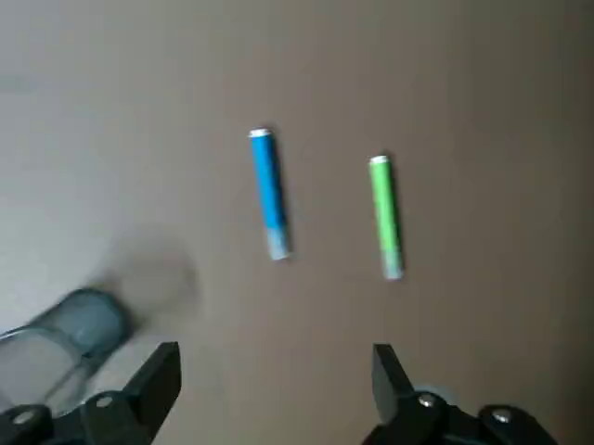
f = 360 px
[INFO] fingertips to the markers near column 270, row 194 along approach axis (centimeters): 22.2
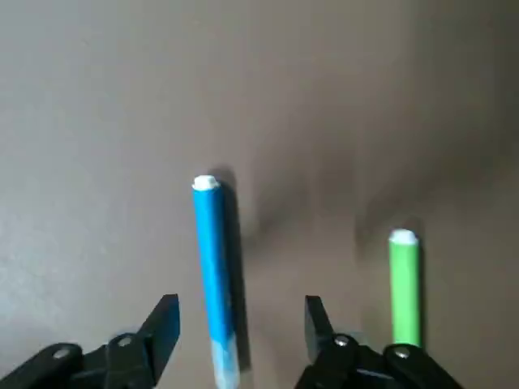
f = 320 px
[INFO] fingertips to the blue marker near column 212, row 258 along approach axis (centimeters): 2.6
